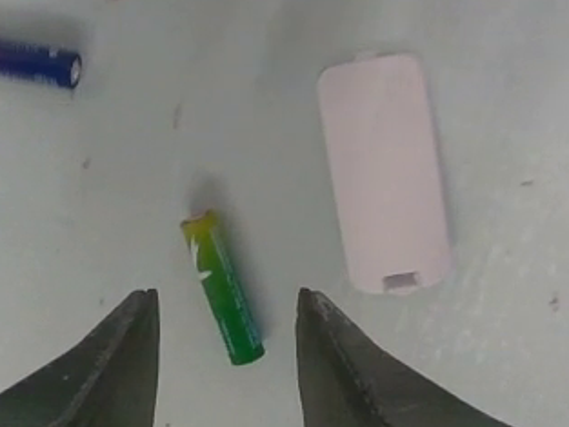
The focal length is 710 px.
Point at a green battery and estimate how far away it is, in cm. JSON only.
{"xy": [200, 229], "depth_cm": 19.3}
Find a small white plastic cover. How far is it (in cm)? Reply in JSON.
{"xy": [375, 102], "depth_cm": 18.7}
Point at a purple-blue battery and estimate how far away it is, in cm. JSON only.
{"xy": [19, 60], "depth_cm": 19.1}
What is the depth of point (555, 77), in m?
0.18
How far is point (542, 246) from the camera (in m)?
0.19
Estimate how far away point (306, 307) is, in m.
0.14
